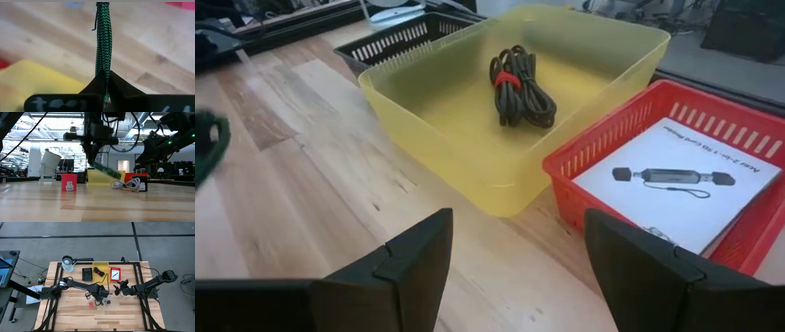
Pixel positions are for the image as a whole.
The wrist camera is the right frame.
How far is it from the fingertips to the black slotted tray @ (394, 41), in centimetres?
37.1 cm
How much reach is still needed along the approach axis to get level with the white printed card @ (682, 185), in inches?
3.3 in
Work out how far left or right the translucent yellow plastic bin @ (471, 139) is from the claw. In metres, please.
0.031 m to the left
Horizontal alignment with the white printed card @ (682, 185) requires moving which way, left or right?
right
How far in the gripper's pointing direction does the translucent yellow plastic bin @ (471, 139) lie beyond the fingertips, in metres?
0.196 m
